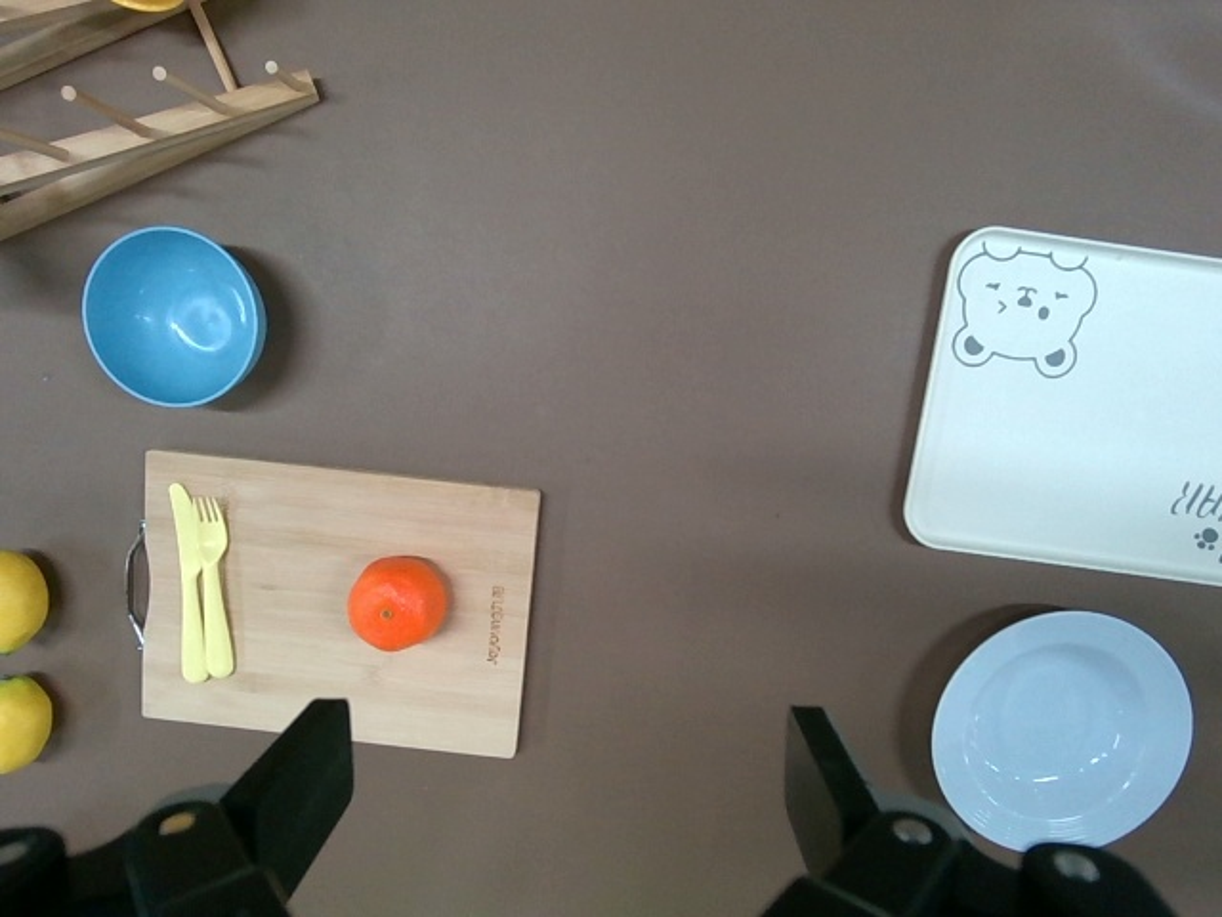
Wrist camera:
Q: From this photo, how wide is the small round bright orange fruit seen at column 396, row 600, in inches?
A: ~3.1 in
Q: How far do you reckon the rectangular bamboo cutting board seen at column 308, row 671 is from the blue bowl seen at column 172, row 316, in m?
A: ~0.316 m
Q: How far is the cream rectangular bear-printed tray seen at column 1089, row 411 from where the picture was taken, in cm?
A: ~61.0 cm
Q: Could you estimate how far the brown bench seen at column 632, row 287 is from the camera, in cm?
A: ~60.2 cm
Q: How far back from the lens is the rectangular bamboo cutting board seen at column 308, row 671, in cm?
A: ~63.8 cm
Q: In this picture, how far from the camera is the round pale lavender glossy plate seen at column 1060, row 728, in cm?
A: ~64.5 cm
